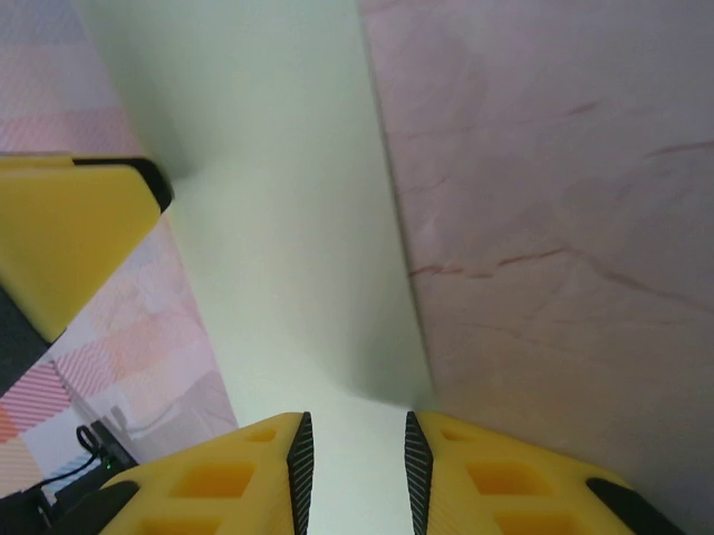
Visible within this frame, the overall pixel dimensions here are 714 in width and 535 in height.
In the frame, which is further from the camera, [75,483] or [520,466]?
[75,483]

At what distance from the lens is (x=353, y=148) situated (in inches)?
2.97

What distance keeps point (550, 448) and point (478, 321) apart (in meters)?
0.02

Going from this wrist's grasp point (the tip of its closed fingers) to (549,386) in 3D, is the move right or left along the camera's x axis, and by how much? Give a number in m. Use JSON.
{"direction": "right", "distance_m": 0.029}

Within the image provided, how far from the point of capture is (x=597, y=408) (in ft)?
0.20

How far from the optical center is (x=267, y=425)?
0.270ft

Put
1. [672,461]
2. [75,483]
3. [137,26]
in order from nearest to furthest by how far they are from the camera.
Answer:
1. [672,461]
2. [137,26]
3. [75,483]

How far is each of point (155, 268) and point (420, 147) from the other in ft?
0.45

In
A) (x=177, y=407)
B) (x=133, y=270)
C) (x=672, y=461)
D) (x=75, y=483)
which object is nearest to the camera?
(x=672, y=461)

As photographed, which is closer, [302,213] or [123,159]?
[302,213]

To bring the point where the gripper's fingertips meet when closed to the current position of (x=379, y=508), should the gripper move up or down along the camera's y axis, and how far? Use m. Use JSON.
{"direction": "down", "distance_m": 0.031}

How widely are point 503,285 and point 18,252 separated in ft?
0.29

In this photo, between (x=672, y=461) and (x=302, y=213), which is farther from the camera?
(x=302, y=213)

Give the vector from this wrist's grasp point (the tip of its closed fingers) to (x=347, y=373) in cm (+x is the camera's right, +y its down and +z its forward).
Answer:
(-0.2, -1.0, 1.2)

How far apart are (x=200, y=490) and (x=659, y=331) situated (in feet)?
0.23

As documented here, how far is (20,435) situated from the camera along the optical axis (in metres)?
0.65

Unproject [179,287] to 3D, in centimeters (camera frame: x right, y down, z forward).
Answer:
(-6.3, 0.7, 16.0)

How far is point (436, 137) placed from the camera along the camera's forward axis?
6.3 centimetres

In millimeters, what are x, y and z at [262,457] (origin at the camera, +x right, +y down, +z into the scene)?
(-14, 30, 70)

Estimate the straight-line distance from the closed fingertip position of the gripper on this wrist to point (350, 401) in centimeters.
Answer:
1.6

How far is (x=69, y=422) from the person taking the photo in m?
0.70

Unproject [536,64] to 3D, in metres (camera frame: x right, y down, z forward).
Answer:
(0.022, -0.024, 0.051)

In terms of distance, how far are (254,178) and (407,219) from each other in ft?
0.14

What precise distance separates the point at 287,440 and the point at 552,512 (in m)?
0.04

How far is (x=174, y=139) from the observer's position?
0.12m

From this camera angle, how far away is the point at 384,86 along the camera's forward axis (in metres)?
0.07

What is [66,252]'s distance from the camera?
0.09 meters
